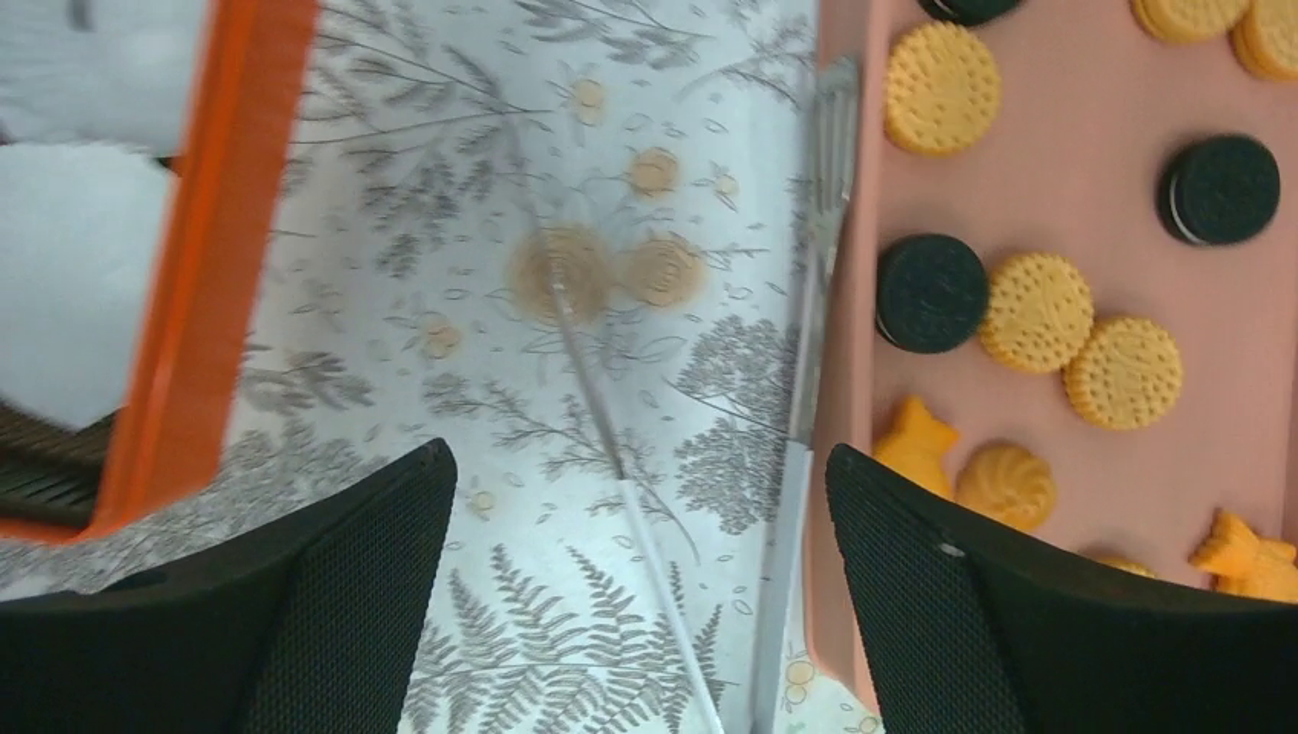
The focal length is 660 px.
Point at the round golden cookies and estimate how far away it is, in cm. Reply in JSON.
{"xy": [1038, 311], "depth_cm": 25.7}
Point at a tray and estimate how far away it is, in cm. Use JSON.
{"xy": [1102, 167], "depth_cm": 26.9}
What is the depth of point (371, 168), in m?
0.243
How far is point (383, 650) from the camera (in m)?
0.110
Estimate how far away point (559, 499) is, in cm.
26.4
